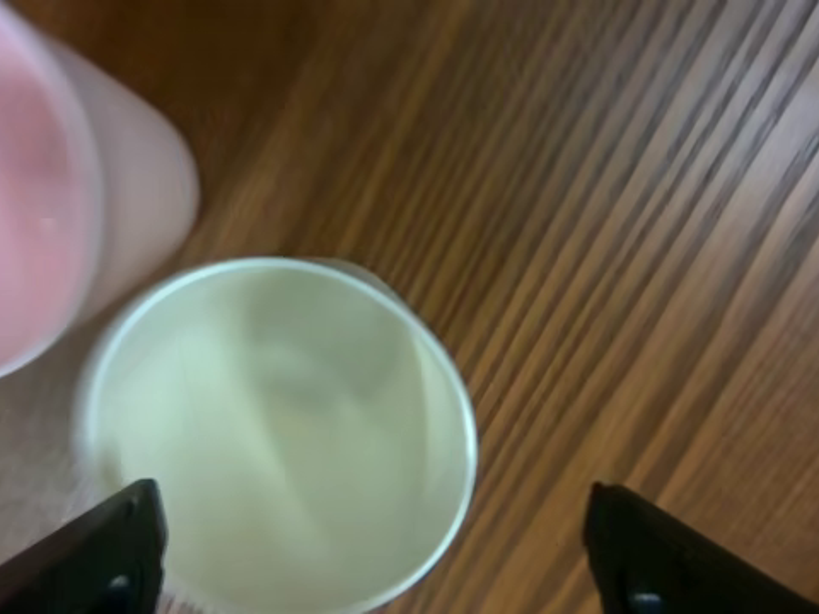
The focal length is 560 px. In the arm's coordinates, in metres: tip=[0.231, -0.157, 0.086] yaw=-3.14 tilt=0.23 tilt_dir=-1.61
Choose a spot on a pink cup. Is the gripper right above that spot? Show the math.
Pink cup: pixel (24, 173)
Where the gripper would land: (387, 363)
Error right in the image: about -0.067 m
Error up in the image: about 0.057 m
Image right, in the arm's axes = (cos(yaw), sin(yaw)) = (cos(-3.14), sin(-3.14)) = (-1.000, -0.002)
Image up, in the arm's axes = (-sin(yaw), cos(yaw)) = (0.002, -1.000)
Move = error right * image right + error up * image up = -0.067 * (-1.000, -0.002) + 0.057 * (0.002, -1.000) = (0.067, -0.057) m
Target = tip + move = (0.231, -0.157) + (0.067, -0.057) = (0.298, -0.214) m
Length of the move = sqrt(0.067^2 + (-0.057)^2) = 0.088 m
Lined up (within 0.02 m)? 0.088 >= 0.02, so no
